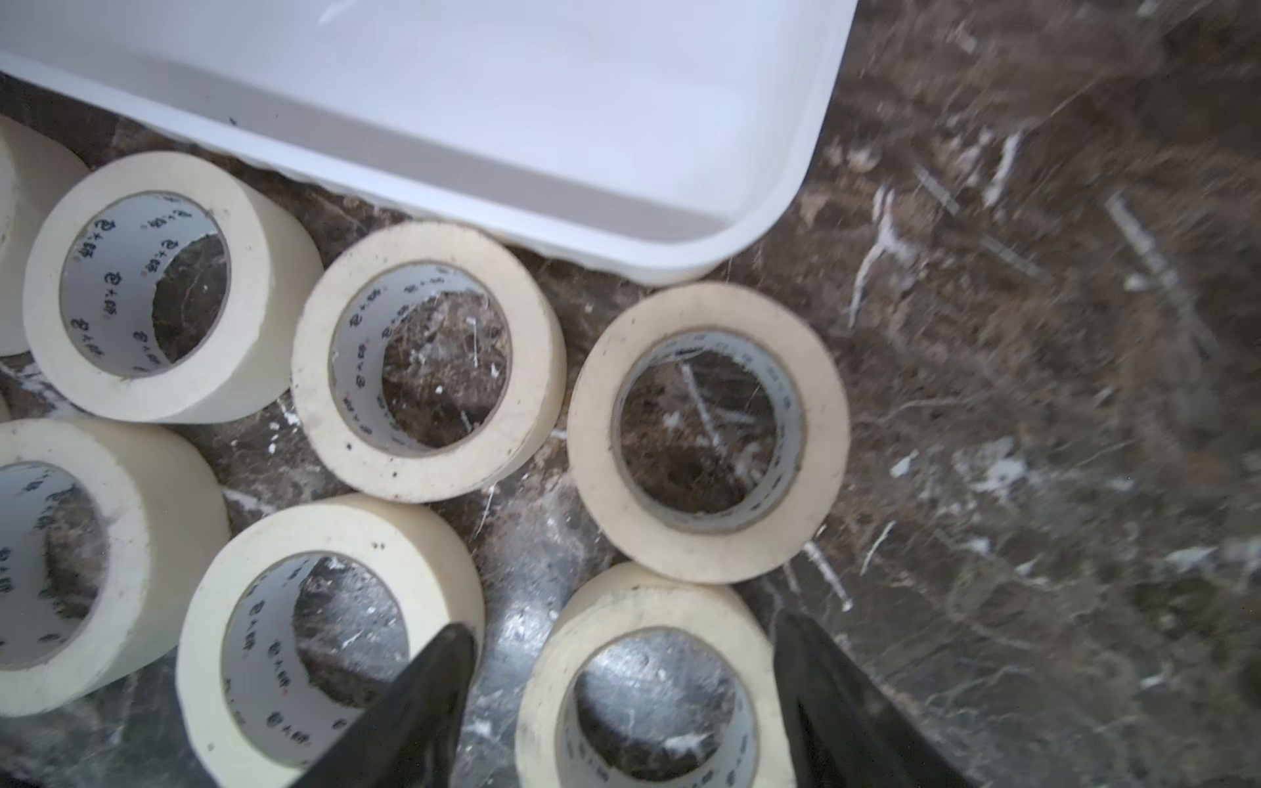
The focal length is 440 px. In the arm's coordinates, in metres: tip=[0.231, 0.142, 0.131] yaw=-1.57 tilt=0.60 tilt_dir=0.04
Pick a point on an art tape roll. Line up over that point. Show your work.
Art tape roll: pixel (151, 203)
Spot straight below the gripper: (636, 554)
Gap right in the image ≈ -0.229 m
Gap up in the image ≈ 0.144 m
Image right, in the arm's axes = (cos(yaw), sin(yaw)) = (cos(-1.57), sin(-1.57)) = (0.001, -1.000)
Image up, in the arm's axes = (-sin(yaw), cos(yaw)) = (1.000, 0.001)
Move = gap right × image right + gap up × image up = -0.229 × (0.001, -1.000) + 0.144 × (1.000, 0.001) = (0.144, 0.229) m
New position = tip + move = (0.231, 0.142) + (0.144, 0.229) = (0.375, 0.371) m
Distance to move = √(0.144² + 0.229²) = 0.271 m
Lined up to begin with (within 0.02 m)? 0.271 ≥ 0.02, so no
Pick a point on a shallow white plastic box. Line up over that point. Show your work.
Shallow white plastic box: pixel (611, 132)
Spot straight below the gripper: (636, 554)
Gap right in the image ≈ -0.015 m
Gap up in the image ≈ 0.193 m
Image right, in the arm's axes = (cos(yaw), sin(yaw)) = (cos(-1.57), sin(-1.57)) = (0.001, -1.000)
Image up, in the arm's axes = (-sin(yaw), cos(yaw)) = (1.000, 0.001)
Move = gap right × image right + gap up × image up = -0.015 × (0.001, -1.000) + 0.193 × (1.000, 0.001) = (0.193, 0.015) m
New position = tip + move = (0.231, 0.142) + (0.193, 0.015) = (0.424, 0.157) m
Distance to move = √(0.193² + 0.015²) = 0.194 m
Lined up to begin with (within 0.02 m)? 0.194 ≥ 0.02, so no
